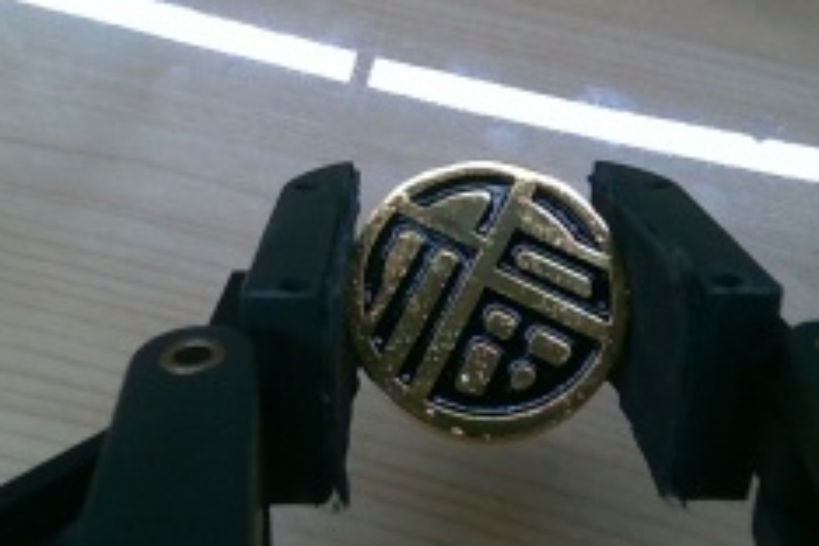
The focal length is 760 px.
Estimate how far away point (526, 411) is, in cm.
8.3
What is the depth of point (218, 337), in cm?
7.0
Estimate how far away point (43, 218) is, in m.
0.160
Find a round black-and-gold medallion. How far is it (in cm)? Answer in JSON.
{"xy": [488, 288], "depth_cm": 8.7}
